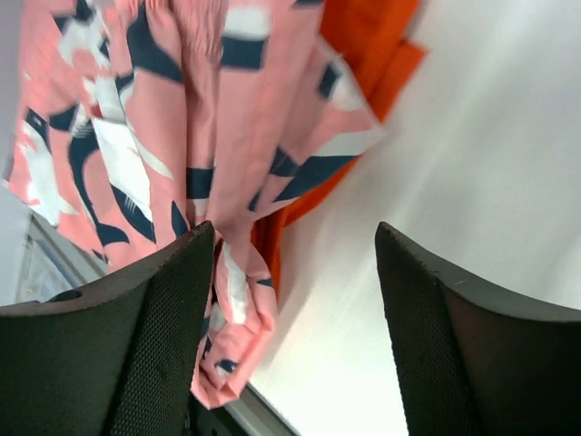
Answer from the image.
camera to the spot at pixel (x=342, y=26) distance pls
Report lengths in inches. The camera is 6.7 inches from the spot at pixel (x=342, y=26).
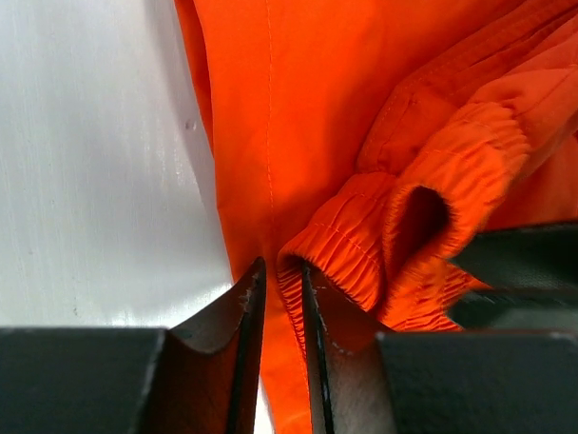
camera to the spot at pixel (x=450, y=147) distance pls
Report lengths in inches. The camera is 4.3 inches from the spot at pixel (x=450, y=147).
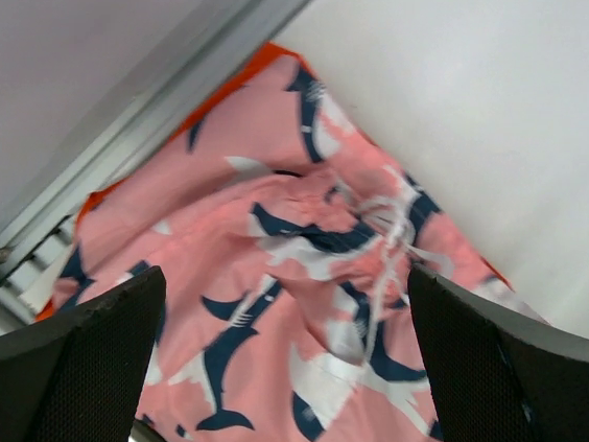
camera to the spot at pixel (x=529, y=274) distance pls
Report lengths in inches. The camera is 14.4 inches from the spot at pixel (x=529, y=274).
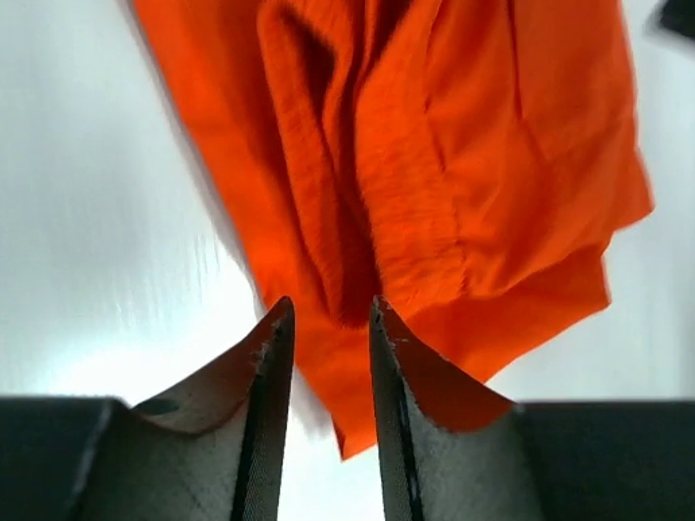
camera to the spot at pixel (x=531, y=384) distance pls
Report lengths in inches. The camera is 13.9 inches from the spot at pixel (x=531, y=384).
